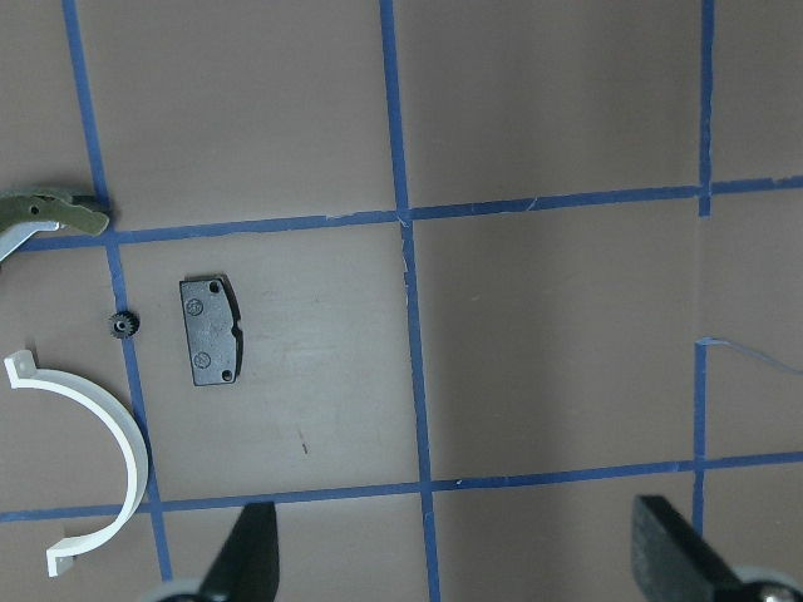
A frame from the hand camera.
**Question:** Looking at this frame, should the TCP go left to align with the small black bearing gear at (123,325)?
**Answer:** yes

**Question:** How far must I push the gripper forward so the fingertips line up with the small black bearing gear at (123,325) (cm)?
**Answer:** 32.2

